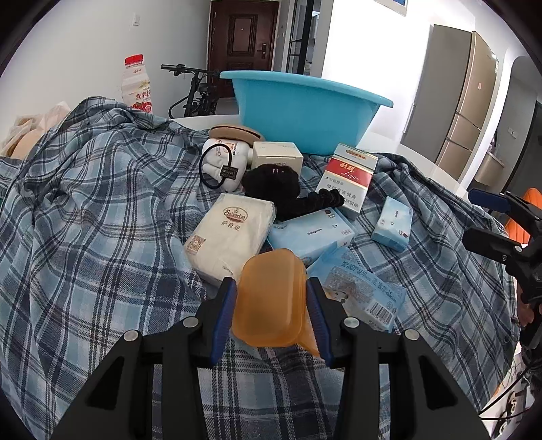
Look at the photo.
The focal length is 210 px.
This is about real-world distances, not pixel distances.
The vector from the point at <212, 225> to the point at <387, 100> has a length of 11.1 inches.
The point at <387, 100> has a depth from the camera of 8.5 inches.
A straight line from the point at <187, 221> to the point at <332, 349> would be 6.7 inches long.
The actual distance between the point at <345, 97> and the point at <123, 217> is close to 11.3 inches.
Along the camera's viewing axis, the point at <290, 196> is 7.0 inches out.
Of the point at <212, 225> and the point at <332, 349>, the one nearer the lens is the point at <332, 349>.
